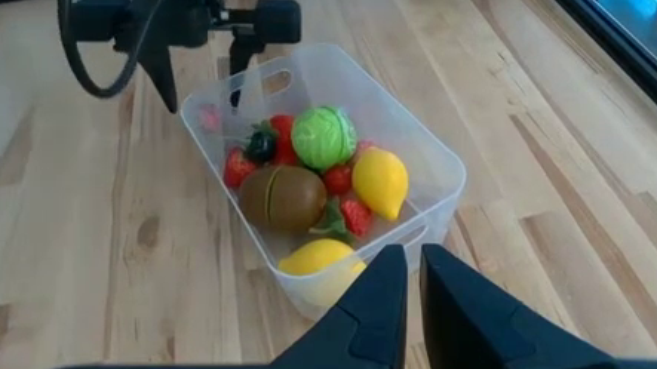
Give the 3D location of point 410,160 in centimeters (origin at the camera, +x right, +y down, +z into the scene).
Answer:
(6.4, -1.8, 36.8)

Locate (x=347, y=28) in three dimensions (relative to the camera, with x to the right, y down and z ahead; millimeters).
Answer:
(24, -183, 566)

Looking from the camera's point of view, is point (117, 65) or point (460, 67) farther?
point (117, 65)

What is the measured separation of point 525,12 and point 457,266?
55.1 centimetres

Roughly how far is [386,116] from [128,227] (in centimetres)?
23.1

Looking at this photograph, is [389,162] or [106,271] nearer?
[389,162]

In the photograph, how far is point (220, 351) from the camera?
337mm

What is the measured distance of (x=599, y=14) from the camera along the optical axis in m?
0.51

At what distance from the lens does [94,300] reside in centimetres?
37.4

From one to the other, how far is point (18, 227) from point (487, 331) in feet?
1.50

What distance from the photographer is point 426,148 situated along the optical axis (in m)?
0.34

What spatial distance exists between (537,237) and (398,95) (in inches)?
7.87

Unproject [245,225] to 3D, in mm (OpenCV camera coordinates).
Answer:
(-66, 33, 401)

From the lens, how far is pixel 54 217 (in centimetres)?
43.0

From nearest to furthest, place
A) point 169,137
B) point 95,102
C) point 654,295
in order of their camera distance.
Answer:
point 654,295, point 169,137, point 95,102

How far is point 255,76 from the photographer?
1.296 ft

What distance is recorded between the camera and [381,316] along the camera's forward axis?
0.07 m

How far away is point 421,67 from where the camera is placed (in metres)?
0.51

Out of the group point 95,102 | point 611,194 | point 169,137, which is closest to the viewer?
point 611,194

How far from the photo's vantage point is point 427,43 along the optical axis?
53.1 centimetres

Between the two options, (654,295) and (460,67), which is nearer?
(654,295)

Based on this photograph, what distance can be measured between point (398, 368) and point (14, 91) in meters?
0.61

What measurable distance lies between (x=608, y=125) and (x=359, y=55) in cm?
26.3
